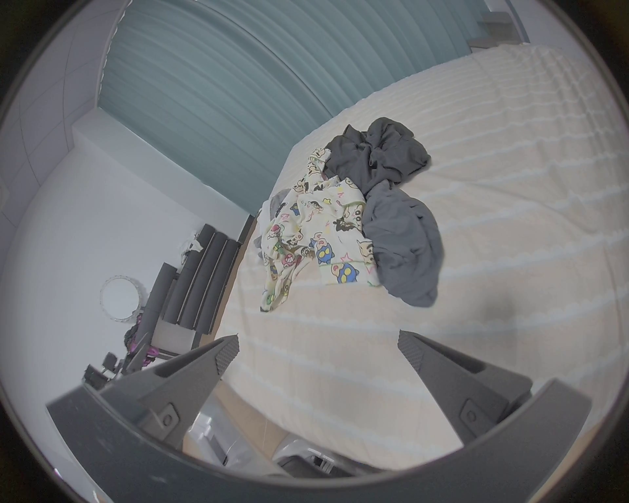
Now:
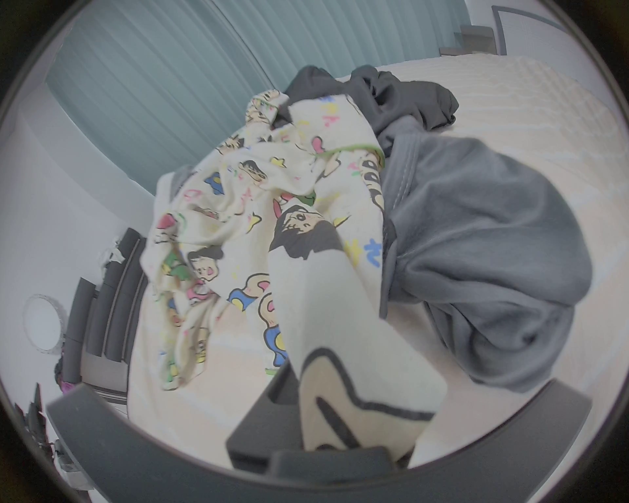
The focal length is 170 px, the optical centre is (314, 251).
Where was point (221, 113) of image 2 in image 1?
[279, 129]
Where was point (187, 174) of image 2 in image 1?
[279, 203]
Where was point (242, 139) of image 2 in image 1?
[307, 183]
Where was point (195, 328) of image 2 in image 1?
[285, 278]
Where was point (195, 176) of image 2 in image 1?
[284, 206]
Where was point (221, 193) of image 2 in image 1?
[298, 214]
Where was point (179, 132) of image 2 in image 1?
[245, 146]
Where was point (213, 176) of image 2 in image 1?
[294, 205]
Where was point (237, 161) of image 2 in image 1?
[306, 200]
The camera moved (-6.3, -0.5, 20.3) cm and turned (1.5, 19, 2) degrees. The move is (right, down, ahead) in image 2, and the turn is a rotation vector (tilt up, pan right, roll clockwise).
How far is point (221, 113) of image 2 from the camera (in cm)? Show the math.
In image 1: (279, 129)
Lens distortion: too large to triangulate
Depth by eye ~ 97.1 cm
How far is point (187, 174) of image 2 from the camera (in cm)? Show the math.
In image 1: (279, 203)
Lens distortion: too large to triangulate
Depth by eye ~ 20.4 cm
